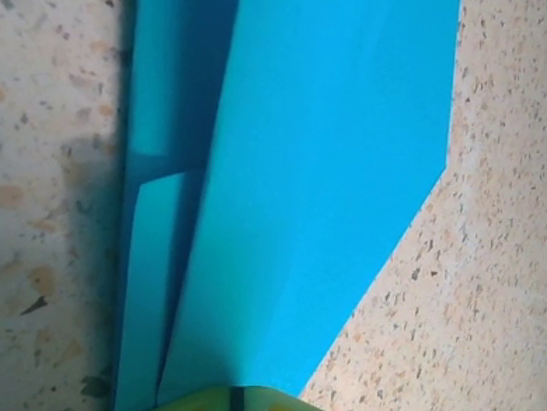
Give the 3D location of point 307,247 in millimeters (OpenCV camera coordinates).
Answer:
(6, 8, 100)

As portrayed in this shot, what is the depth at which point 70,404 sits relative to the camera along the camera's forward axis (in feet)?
0.23

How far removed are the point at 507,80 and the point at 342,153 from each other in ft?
0.32

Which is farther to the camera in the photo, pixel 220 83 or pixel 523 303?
pixel 523 303

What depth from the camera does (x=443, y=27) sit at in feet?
0.41

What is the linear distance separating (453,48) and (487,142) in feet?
0.16

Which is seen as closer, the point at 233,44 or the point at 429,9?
the point at 233,44

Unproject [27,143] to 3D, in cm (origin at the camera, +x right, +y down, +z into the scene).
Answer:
(-2.8, -0.7, 5.9)

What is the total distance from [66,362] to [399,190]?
8.3 cm

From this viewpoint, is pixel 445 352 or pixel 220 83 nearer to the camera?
pixel 220 83

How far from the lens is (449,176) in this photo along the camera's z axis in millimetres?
153

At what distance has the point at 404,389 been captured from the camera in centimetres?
15.7

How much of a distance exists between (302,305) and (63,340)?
4.8 centimetres

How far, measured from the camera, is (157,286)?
0.07 meters

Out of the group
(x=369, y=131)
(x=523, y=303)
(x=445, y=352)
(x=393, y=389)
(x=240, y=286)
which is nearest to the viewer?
(x=240, y=286)

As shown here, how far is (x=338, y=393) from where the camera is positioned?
0.13 m

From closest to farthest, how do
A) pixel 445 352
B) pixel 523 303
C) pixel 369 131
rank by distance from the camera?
1. pixel 369 131
2. pixel 445 352
3. pixel 523 303

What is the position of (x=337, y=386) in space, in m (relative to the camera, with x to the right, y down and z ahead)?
(0.014, 0.042, 0.126)

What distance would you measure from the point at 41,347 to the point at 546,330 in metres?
0.28

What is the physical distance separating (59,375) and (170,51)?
44 mm

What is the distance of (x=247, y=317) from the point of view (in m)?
0.09

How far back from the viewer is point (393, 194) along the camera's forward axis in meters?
0.12

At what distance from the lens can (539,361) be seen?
287 millimetres
